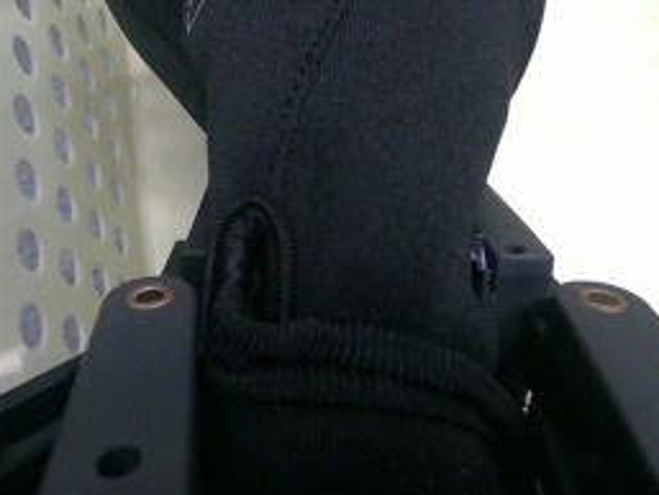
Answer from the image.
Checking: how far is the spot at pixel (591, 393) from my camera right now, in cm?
Around 6 centimeters.

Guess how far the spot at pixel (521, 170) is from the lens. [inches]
Roughly 7 inches from the viewpoint.

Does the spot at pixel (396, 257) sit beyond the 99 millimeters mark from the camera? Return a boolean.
False

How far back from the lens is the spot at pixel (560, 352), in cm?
I'd estimate 7 centimeters.

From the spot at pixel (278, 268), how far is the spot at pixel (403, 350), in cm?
Approximately 2 centimeters.

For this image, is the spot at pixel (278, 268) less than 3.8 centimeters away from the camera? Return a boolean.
False

